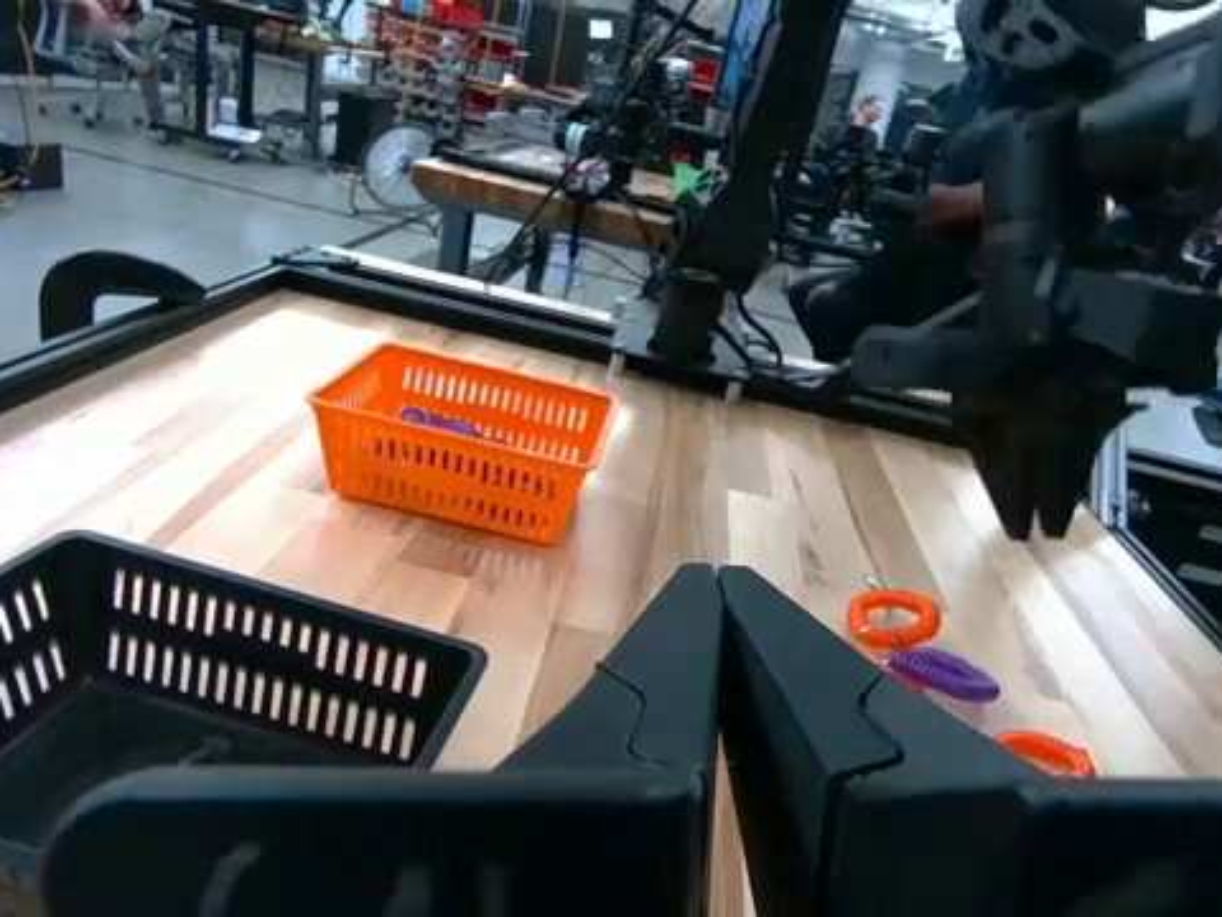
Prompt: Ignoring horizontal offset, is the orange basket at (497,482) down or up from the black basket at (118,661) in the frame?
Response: up

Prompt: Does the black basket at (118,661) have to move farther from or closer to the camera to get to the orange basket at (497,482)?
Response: farther

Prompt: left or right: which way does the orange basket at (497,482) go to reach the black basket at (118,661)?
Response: left

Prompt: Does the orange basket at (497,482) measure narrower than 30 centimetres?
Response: Yes.

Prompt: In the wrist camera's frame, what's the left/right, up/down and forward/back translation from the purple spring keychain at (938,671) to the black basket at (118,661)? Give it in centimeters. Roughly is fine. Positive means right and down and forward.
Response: (-33, -3, -10)

